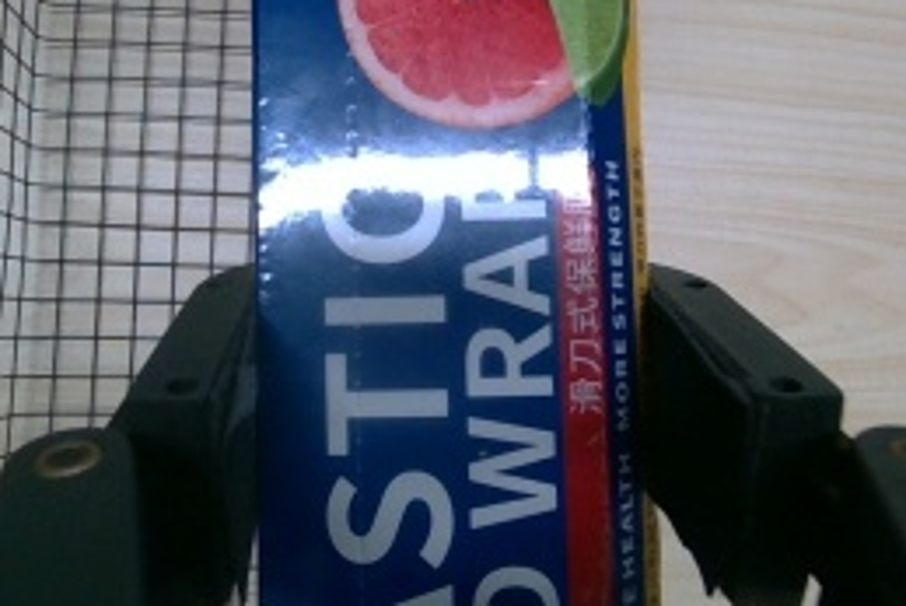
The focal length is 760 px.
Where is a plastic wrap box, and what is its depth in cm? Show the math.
Location: (432, 288)
Endpoints: (258, 275), (625, 270)
Span in the image = √((625 - 258)² + (275 - 270)²) = 367 px
Actual span ≈ 4.2 cm
Depth = focal length · actual span / span in the image = 760 · 4.2 / 367 = 8.7 cm
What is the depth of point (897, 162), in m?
0.292
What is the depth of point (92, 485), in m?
0.064
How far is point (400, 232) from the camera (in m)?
0.088
